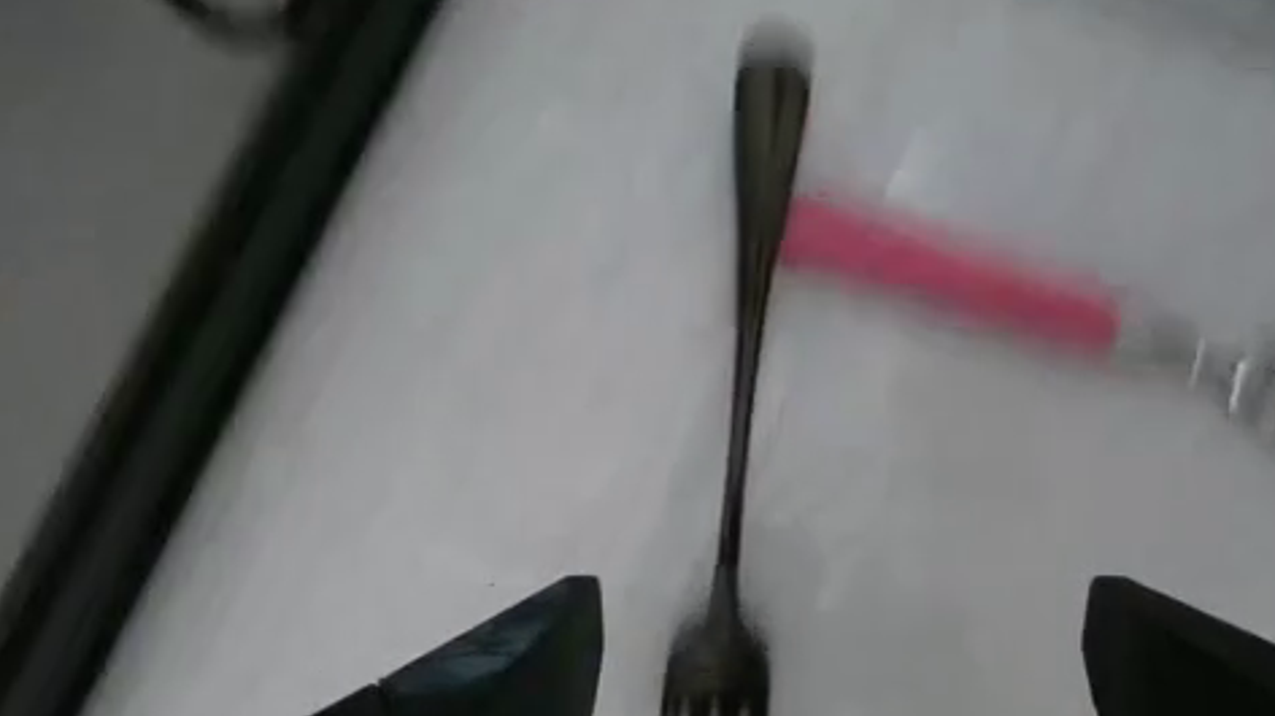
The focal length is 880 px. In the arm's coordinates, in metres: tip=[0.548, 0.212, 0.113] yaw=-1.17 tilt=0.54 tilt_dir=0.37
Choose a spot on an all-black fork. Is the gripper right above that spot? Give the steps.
All-black fork: at (730, 566)
Where the gripper would land: (797, 637)
Error right in the picture ≈ -0.016 m
Error up in the picture ≈ 0.016 m
Picture right, in the arm's axes = (cos(yaw), sin(yaw)) = (cos(-1.17), sin(-1.17)) = (0.390, -0.921)
Picture up, in the arm's axes = (-sin(yaw), cos(yaw)) = (0.921, 0.390)
Move = error right × picture right + error up × picture up = -0.016 × (0.390, -0.921) + 0.016 × (0.921, 0.390) = (0.008, 0.021) m
Target = tip + move = (0.548, 0.212) + (0.008, 0.021) = (0.556, 0.233) m
Distance to move = √(0.008² + 0.021²) = 0.022 m
Lined up (within 0.02 m)? 0.022 ≥ 0.02, so no
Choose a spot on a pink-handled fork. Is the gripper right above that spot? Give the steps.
Pink-handled fork: at (1076, 322)
Where the gripper would land: (797, 637)
Error right in the picture ≈ 0.071 m
Error up in the picture ≈ 0.077 m
Picture right, in the arm's axes = (cos(yaw), sin(yaw)) = (cos(-1.17), sin(-1.17)) = (0.390, -0.921)
Picture up, in the arm's axes = (-sin(yaw), cos(yaw)) = (0.921, 0.390)
Move = error right × picture right + error up × picture up = 0.071 × (0.390, -0.921) + 0.077 × (0.921, 0.390) = (0.099, -0.035) m
Target = tip + move = (0.548, 0.212) + (0.099, -0.035) = (0.647, 0.177) m
Distance to move = √(0.099² + (-0.035)²) = 0.105 m
Lined up (within 0.02 m)? 0.105 ≥ 0.02, so no
